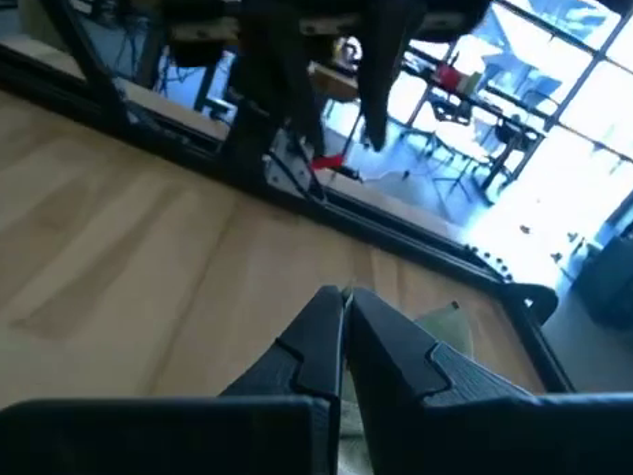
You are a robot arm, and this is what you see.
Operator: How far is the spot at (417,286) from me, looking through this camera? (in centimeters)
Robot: ~50 cm
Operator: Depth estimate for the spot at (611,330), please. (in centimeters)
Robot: ~297 cm
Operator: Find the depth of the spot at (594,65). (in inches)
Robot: ~153 in
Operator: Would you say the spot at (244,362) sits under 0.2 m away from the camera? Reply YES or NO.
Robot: NO
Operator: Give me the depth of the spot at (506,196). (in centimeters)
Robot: ~420 cm
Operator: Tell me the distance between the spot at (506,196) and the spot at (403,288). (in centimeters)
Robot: ~411 cm
